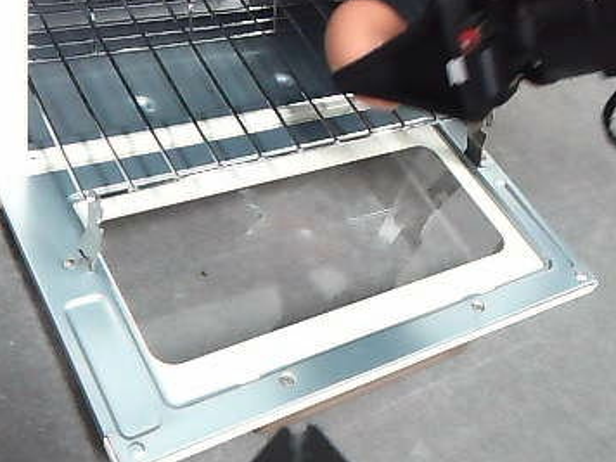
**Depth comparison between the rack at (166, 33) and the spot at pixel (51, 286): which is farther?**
rack at (166, 33)

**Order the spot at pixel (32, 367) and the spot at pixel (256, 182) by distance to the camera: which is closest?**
spot at pixel (32, 367)

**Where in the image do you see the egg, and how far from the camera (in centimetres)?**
(360, 26), 42.9 cm

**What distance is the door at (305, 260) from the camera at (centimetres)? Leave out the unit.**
46.3

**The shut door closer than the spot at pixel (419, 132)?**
no shut door in view

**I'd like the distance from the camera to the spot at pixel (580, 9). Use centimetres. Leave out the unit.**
33.8

